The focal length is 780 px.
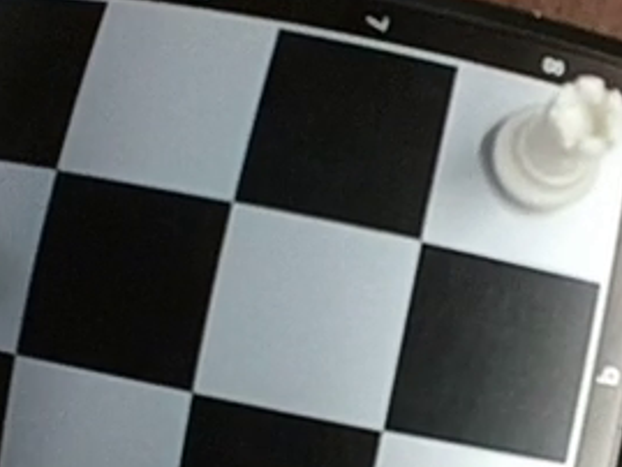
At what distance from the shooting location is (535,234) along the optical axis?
12.6cm

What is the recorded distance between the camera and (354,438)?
122 mm

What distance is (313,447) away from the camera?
0.12 metres

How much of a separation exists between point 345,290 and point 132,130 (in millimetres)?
45

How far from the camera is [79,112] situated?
132 millimetres

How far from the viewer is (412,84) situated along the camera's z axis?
131 millimetres

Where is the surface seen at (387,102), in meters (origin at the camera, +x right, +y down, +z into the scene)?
(0.012, -0.022, 0.131)

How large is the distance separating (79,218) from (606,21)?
10.9cm

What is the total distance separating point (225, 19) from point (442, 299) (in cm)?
6.1

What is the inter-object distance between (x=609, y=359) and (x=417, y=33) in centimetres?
6.5

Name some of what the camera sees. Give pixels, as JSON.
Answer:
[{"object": "white rook", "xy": [551, 146]}]

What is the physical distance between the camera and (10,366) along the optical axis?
4.91 inches

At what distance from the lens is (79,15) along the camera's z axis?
0.14 metres

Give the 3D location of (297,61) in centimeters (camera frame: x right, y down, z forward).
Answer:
(-0.3, -3.0, 13.2)

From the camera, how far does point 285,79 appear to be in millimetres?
132
